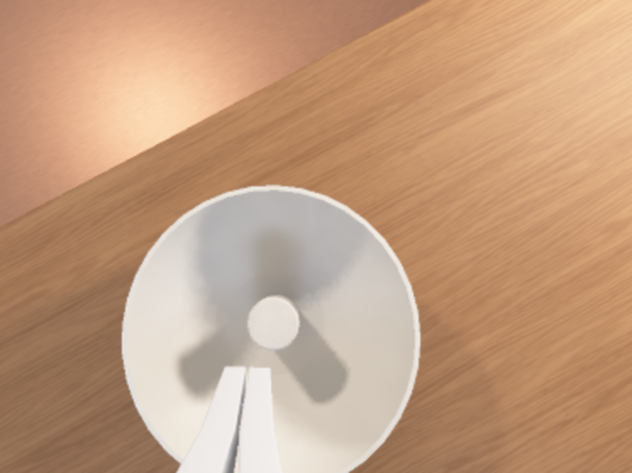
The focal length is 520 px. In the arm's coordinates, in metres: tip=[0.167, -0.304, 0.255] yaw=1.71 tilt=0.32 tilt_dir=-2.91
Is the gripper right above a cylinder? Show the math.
Cylinder: pixel (273, 322)
Going straight down, the gripper lands at: (276, 326)
Offset right in the image ≈ -0.002 m
Offset up in the image ≈ 0.002 m
Image right, in the arm's axes = (cos(yaw), sin(yaw)) = (cos(1.71), sin(1.71)) = (-0.139, 0.990)
Image up, in the arm's axes = (-sin(yaw), cos(yaw)) = (-0.990, -0.139)
Move = offset right * image right + offset up * image up = -0.002 * (-0.139, 0.990) + 0.002 * (-0.990, -0.139) = (-0.002, -0.002) m
New position = tip + move = (0.167, -0.304) + (-0.002, -0.002) = (0.165, -0.306) m
Distance to move = sqrt((-0.002)^2 + (-0.002)^2) = 0.003 m
Lined up (within 0.02 m)? 0.003 < 0.02, so yes
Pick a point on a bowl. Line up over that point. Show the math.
Bowl: pixel (331, 353)
Going straight down, the gripper lands at: (276, 326)
Offset right in the image ≈ 0.039 m
Offset up in the image ≈ -0.023 m
Image right, in the arm's axes = (cos(yaw), sin(yaw)) = (cos(1.71), sin(1.71)) = (-0.139, 0.990)
Image up, in the arm's axes = (-sin(yaw), cos(yaw)) = (-0.990, -0.139)
Move = offset right * image right + offset up * image up = 0.039 * (-0.139, 0.990) + (-0.023) * (-0.990, -0.139) = (0.017, 0.042) m
New position = tip + move = (0.167, -0.304) + (0.017, 0.042) = (0.184, -0.262) m
Distance to move = sqrt(0.017^2 + 0.042^2) = 0.045 m
Already lined up (within 0.02 m)? 0.045 >= 0.02, so no
